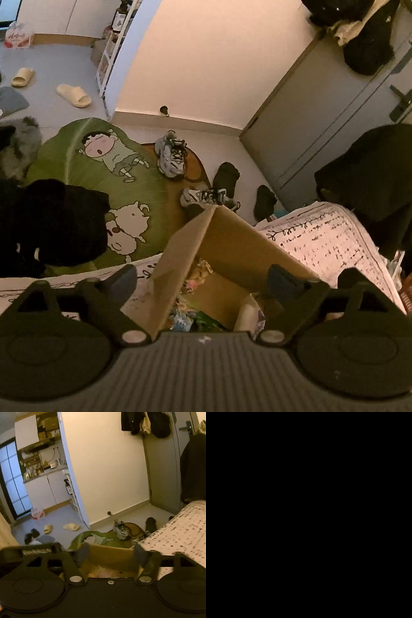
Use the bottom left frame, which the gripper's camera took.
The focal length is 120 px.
Depth ordering question: the patterned bedspread at pixel (199, 532) in front of the spot at pixel (48, 498) relative to the camera? (yes/no) -> yes
how far apart the patterned bedspread at pixel (199, 532) and the spot at pixel (41, 473)
Measure in metres. A rough figure will do. -> The estimated distance from the spot at pixel (41, 473) to the patterned bedspread at pixel (199, 532) is 2.38m.
Which of these two is further from the camera: the spot at pixel (41, 473), the spot at pixel (129, 416)? -> Of the spot at pixel (41, 473) and the spot at pixel (129, 416), the one sitting further away is the spot at pixel (41, 473).
Which is at less depth: the spot at pixel (108, 573) or the spot at pixel (75, 464)? -> Looking at the spot at pixel (108, 573) and the spot at pixel (75, 464), the camera sits closer to the spot at pixel (108, 573).
How far away does the spot at pixel (81, 459) sit from the point where this was shot, in metres? A rough figure will do. -> From the viewpoint of this photo, the spot at pixel (81, 459) is 1.02m away.
How far is the spot at pixel (33, 436) to the spot at pixel (129, 416), in metres? A rough figure will do. -> Between the spot at pixel (33, 436) and the spot at pixel (129, 416), the distance is 1.85m.
What's the distance to the spot at pixel (33, 436) from the camera position, in metres? A rough figure will do. -> The spot at pixel (33, 436) has a depth from the camera of 1.60m.
